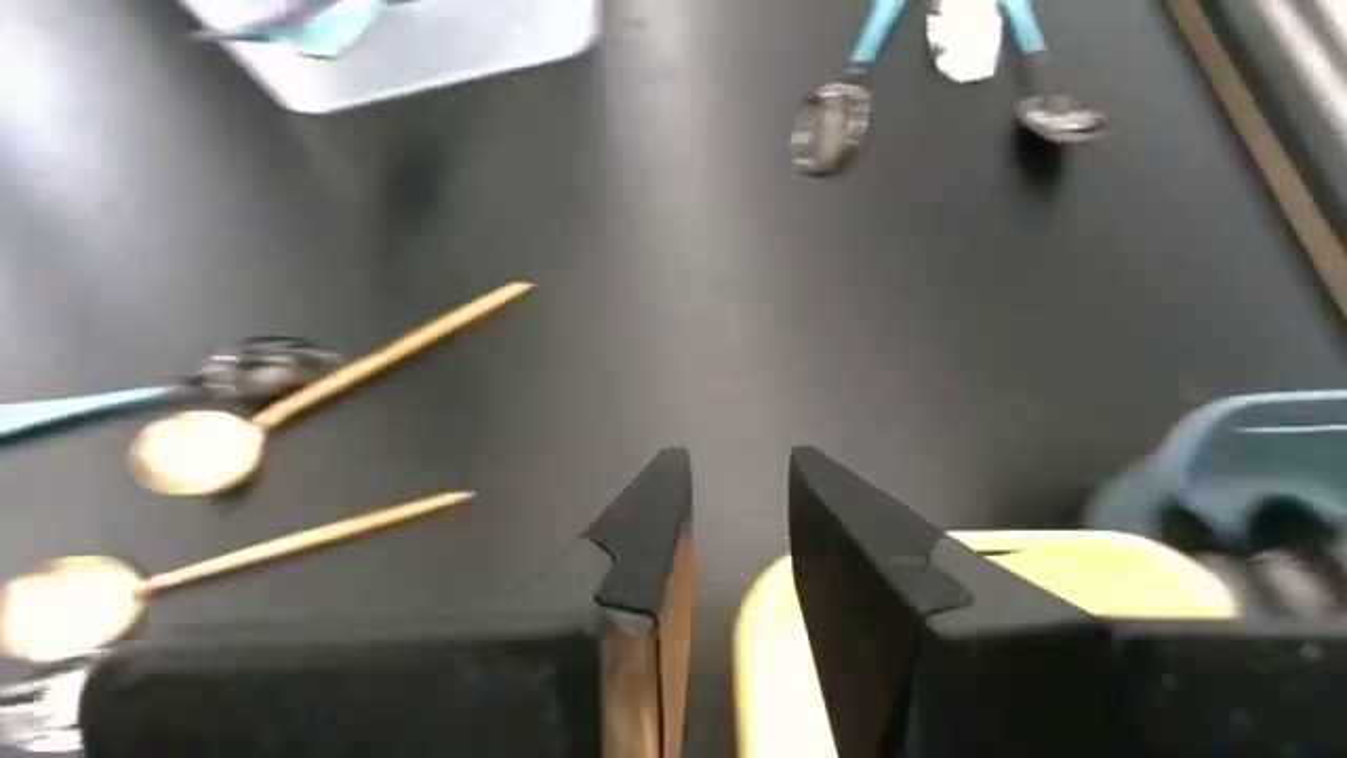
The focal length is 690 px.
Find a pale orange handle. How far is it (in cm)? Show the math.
Pixel: (466, 314)
Endpoints: (255, 425), (529, 282)
Span in the image = √((529 − 255)² + (425 − 282)²) = 309 px
Physical span ≈ 13.8 cm
Depth = focal length × physical span ÷ span in the image = 690 × 13.8 ÷ 309 = 30.8 cm
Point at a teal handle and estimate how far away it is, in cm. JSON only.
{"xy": [863, 51], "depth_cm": 38.7}
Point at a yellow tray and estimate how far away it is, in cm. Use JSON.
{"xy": [1110, 571], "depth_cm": 21.1}
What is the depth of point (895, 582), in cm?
6.6
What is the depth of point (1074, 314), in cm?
32.5
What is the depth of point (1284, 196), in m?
0.34
